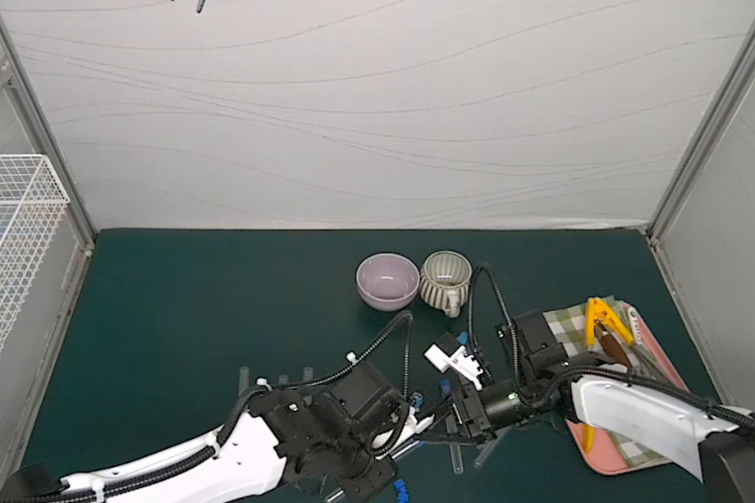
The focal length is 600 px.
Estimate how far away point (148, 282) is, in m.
1.111
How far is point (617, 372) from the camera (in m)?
0.620
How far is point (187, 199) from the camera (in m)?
1.205
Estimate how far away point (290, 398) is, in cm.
58.7
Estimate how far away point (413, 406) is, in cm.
69.0
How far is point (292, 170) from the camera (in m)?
1.155
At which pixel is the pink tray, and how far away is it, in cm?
(610, 330), 106.1 cm
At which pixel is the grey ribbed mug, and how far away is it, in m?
(446, 276), 1.070 m
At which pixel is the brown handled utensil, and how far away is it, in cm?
(614, 349), 103.9 cm
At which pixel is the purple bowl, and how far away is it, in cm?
(387, 282), 112.0 cm
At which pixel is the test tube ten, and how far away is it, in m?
(486, 446), 0.928 m
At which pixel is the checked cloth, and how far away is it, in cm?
(571, 321), 108.3 cm
